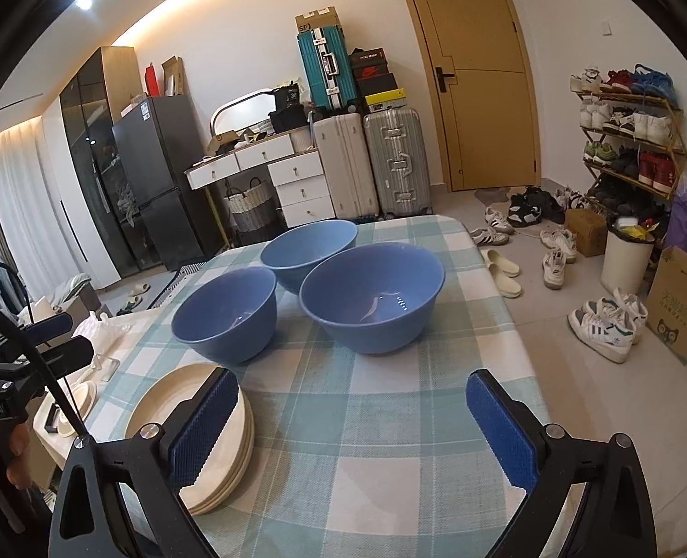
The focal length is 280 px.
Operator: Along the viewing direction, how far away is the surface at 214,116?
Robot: It's about 1776 mm away.
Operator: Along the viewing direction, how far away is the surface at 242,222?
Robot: It's about 1867 mm away.
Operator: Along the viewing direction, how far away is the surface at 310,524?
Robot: It's about 163 mm away.
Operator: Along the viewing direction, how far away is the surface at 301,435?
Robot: It's about 244 mm away.
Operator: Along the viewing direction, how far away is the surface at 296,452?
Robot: It's about 228 mm away.
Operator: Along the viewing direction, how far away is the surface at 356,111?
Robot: It's about 1475 mm away.
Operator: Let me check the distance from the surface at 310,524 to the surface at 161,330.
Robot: roughly 466 mm
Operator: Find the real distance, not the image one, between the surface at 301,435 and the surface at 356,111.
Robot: It comes to 1693 mm.
